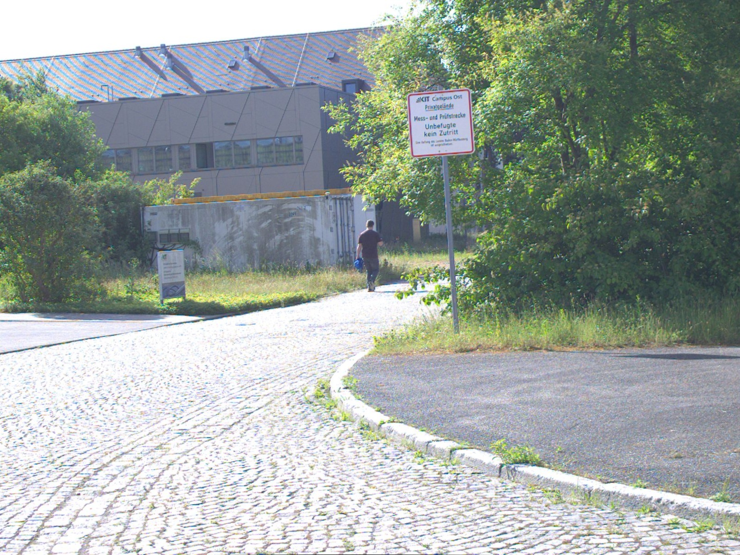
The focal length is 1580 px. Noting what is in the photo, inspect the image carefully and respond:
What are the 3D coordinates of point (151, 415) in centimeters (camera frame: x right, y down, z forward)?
(-191, 119, 1380)

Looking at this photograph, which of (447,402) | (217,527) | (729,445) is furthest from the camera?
(447,402)

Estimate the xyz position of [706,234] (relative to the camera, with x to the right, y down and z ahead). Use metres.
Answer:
(4.14, -0.53, 19.52)

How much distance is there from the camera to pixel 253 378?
54.5 ft

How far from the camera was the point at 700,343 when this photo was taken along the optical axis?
55.5 ft

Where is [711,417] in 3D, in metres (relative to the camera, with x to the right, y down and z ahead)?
(2.37, 0.97, 11.06)

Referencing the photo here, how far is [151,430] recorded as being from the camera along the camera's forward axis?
12.8 metres

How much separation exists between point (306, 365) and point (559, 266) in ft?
11.7

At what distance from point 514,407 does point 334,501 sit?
3468 mm

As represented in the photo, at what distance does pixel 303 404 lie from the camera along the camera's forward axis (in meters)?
14.0

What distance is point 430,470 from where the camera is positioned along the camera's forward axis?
994cm

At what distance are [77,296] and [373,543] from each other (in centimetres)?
2799

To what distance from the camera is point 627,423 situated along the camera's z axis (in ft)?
35.8

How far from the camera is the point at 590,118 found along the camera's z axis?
747 inches

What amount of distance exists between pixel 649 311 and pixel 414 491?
9.31m

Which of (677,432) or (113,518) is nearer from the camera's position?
(113,518)

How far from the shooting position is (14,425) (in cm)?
1330

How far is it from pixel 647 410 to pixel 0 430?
5.34 m

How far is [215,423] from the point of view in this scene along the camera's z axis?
1310cm

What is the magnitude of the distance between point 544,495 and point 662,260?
11.3 m

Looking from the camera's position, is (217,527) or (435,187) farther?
(435,187)

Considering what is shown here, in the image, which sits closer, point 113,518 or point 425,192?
point 113,518

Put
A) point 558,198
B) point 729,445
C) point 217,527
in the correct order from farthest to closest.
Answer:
point 558,198 → point 729,445 → point 217,527
